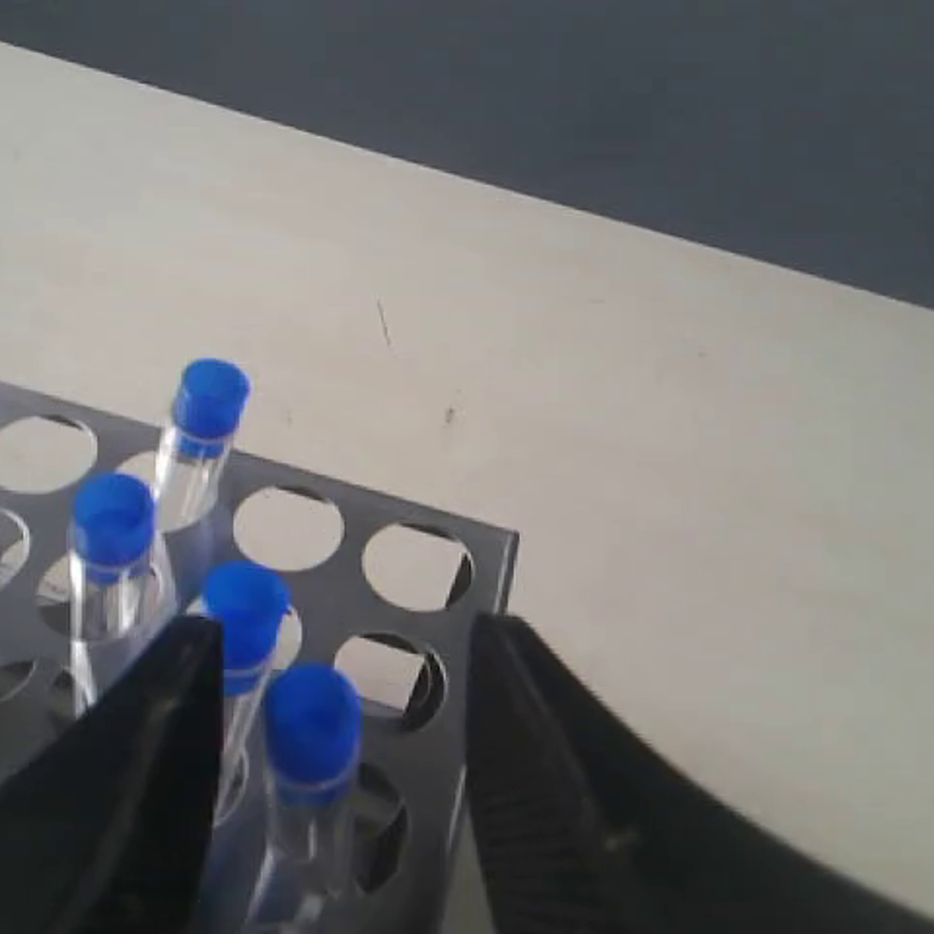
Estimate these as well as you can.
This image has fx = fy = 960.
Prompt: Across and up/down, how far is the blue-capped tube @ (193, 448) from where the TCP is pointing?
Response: Left by 2.6 centimetres, then up by 1.1 centimetres

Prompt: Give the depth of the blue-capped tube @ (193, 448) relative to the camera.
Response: Roughly 16.4 centimetres

